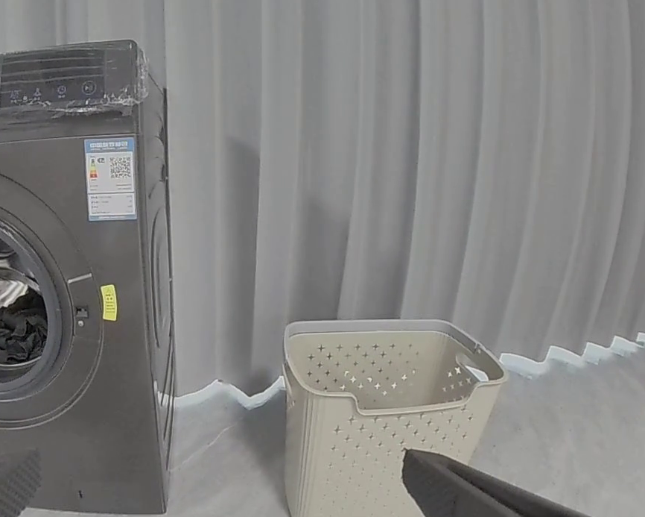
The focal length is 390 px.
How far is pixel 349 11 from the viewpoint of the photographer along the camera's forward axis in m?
0.850

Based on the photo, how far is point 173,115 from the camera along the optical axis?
80.6 cm

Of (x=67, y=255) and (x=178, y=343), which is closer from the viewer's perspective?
(x=67, y=255)

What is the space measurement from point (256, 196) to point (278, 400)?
0.589 m

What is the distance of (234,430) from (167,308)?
1.316 feet

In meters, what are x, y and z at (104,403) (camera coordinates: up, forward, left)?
(-0.235, 0.524, 0.334)

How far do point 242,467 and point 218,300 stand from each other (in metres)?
0.429

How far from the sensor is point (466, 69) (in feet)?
3.193

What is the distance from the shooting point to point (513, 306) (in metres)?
1.224

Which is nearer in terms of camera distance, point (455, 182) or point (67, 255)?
point (67, 255)

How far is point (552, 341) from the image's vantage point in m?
1.375

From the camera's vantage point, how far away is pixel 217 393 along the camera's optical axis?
108.0 centimetres

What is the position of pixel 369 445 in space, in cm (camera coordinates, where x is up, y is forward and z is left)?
(-30.1, 61.2, -8.8)

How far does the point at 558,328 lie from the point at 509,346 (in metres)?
0.237

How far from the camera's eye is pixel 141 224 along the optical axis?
1.556ft

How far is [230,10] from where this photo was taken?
78.7cm

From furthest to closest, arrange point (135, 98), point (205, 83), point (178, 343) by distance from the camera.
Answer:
1. point (178, 343)
2. point (205, 83)
3. point (135, 98)

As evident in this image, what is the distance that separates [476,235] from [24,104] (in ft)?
3.589

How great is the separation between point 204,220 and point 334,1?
2.049 ft

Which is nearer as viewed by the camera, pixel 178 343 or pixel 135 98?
pixel 135 98

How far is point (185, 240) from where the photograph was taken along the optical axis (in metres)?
0.915

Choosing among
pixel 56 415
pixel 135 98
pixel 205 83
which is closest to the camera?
pixel 135 98

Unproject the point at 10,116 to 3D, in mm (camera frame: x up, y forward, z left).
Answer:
(190, 371, 389)
